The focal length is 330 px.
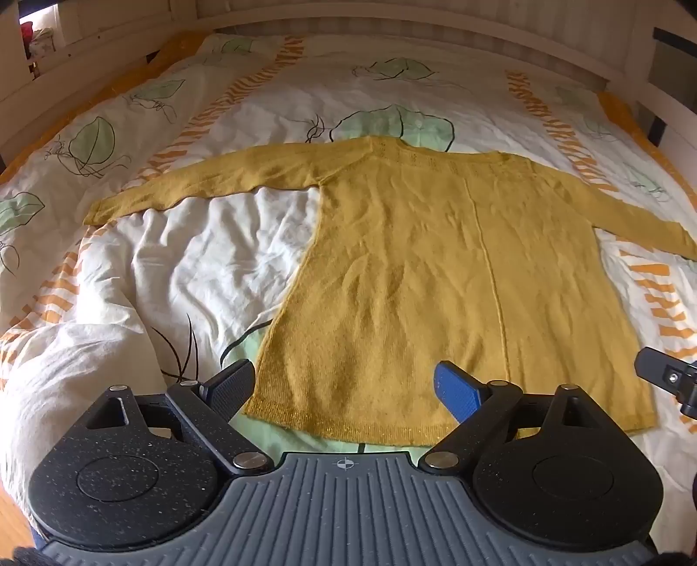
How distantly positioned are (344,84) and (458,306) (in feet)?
2.339

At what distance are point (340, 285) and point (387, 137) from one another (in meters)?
0.339

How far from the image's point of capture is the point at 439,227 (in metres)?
0.363

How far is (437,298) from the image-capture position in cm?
29.8

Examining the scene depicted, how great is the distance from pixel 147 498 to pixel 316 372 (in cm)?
20.9

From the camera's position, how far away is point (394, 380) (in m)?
0.245

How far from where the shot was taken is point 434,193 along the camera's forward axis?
40.6cm

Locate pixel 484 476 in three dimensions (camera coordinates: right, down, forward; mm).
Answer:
(27, 36, 51)

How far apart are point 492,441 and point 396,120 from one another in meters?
0.643

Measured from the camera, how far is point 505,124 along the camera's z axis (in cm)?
59.4

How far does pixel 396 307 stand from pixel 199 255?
0.219 m

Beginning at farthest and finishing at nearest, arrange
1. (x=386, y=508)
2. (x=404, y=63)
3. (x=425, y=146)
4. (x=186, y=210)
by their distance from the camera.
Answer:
(x=404, y=63) → (x=425, y=146) → (x=186, y=210) → (x=386, y=508)

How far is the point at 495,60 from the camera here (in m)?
0.885

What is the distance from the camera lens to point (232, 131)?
54.3 cm

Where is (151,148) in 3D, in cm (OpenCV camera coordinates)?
(-39.6, -29.3, 53.4)

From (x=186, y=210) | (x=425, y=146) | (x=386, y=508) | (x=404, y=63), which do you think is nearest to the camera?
(x=386, y=508)

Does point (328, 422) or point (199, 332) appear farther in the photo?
point (199, 332)

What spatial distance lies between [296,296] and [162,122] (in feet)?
1.963

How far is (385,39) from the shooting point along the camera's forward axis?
90.8 cm

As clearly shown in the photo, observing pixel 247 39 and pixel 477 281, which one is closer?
pixel 477 281

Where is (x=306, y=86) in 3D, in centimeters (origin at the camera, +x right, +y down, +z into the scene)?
(-9.6, -52.3, 71.0)

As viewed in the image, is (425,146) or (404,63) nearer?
(425,146)

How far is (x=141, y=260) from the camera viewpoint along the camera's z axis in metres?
0.310
